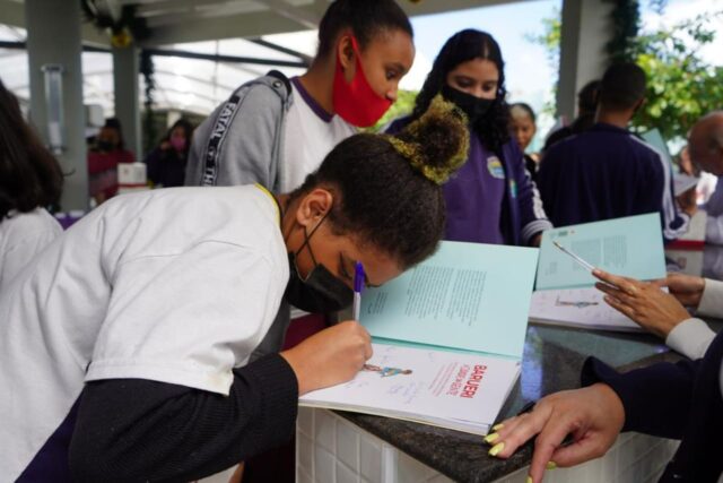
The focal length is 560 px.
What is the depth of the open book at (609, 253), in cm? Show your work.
Edges: (536, 272), (666, 272)
True span ≈ 30.3 cm
Apparent span = 666 - 536 = 130 px
Depth = focal length * true span / apparent span = 560 * 30.3 / 130 = 130.5 cm
